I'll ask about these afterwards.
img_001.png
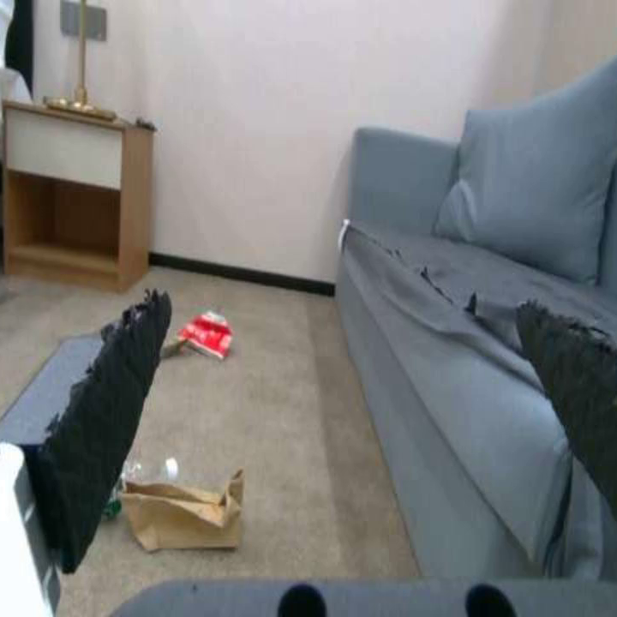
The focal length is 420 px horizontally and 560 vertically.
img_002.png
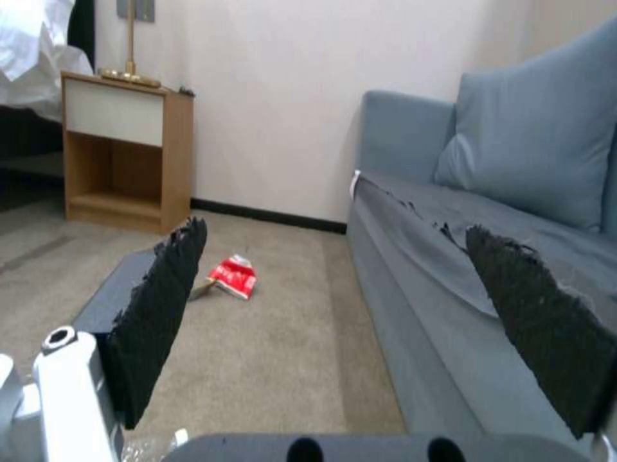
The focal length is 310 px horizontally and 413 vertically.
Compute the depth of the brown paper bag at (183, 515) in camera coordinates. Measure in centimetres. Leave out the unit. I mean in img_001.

60.3

